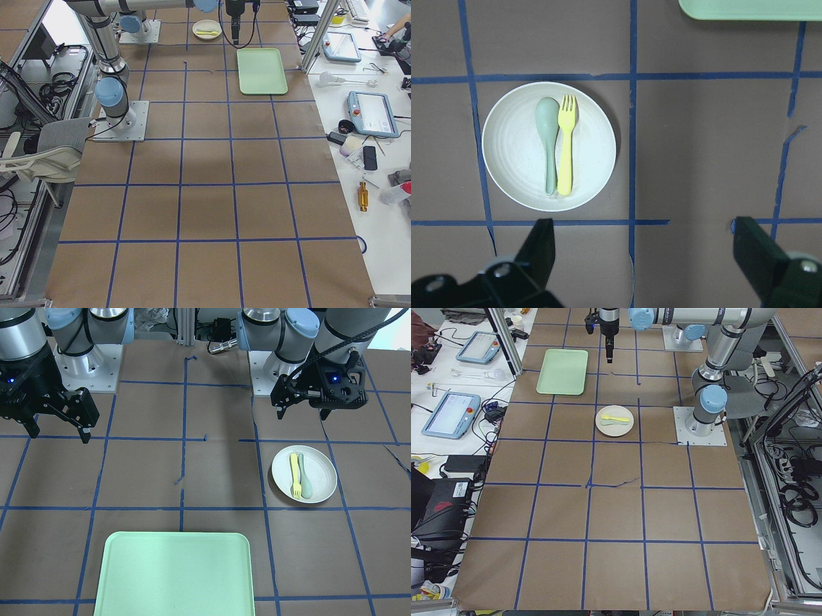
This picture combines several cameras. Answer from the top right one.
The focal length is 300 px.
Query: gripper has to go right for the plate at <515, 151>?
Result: no
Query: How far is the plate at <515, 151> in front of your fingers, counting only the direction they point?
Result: 30.8 cm from the fingertips.
